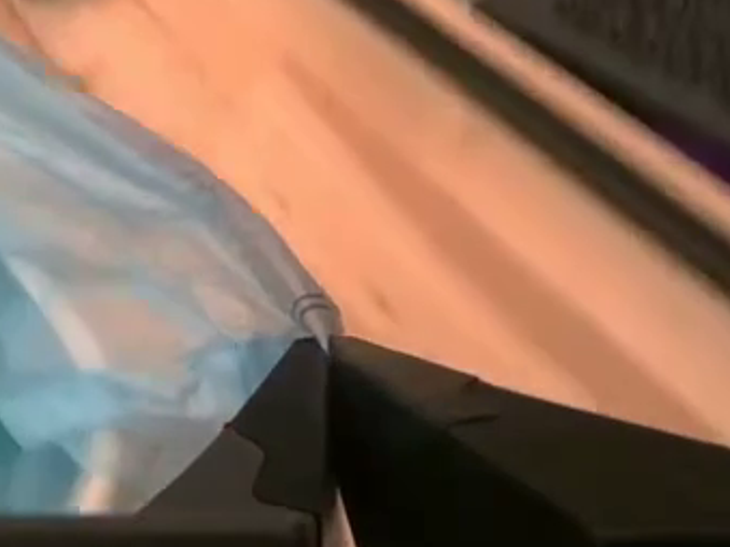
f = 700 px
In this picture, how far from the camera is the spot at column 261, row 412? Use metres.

0.079 metres

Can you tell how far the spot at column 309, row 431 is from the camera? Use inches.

2.9 inches

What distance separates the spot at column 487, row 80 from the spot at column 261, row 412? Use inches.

15.0 inches

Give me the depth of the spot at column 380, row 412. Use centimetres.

8.3 centimetres

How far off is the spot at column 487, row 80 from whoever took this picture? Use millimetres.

428 millimetres

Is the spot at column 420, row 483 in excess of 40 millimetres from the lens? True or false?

true

